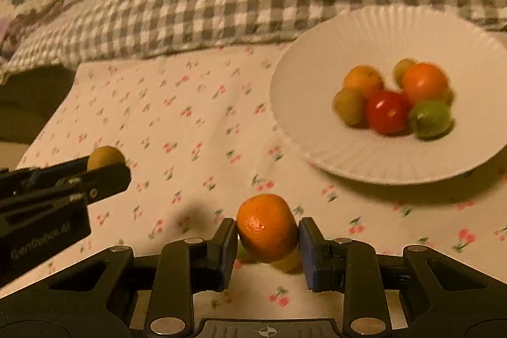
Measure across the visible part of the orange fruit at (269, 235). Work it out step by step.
Real size ≈ 2.8 cm
Edge pixels: (256, 195), (278, 261)
Size in pixels = √((278 − 256)² + (261 − 195)²) = 70 px
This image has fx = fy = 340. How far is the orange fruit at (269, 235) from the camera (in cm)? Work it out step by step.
Distance from the camera = focal length × real size ÷ size in pixels = 340 × 2.8 ÷ 70 = 13.6 cm
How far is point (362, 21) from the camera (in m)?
0.32
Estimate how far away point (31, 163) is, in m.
0.39
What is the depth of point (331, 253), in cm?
9.9
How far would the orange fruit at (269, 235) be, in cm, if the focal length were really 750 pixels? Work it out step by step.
Distance from the camera = focal length × real size ÷ size in pixels = 750 × 2.8 ÷ 70 = 30.0 cm
